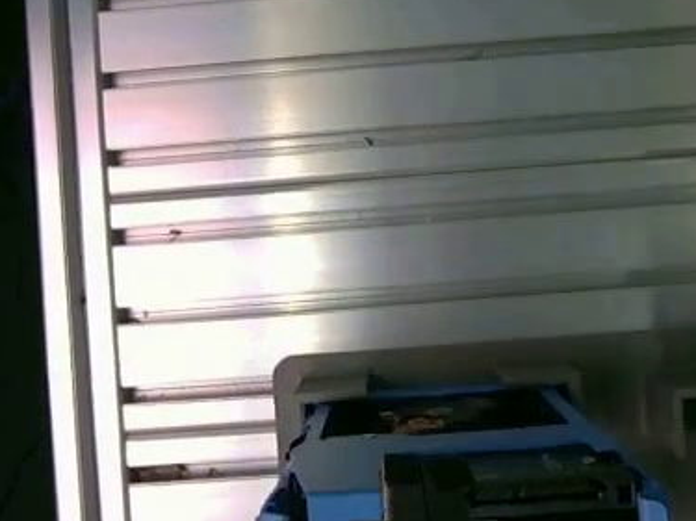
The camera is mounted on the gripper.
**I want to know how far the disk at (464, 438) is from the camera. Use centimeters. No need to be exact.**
26 centimeters

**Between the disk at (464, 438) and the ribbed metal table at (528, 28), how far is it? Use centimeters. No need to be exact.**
21 centimeters

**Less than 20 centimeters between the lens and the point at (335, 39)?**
no

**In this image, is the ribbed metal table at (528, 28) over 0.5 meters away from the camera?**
no

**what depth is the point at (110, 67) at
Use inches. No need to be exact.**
15 inches

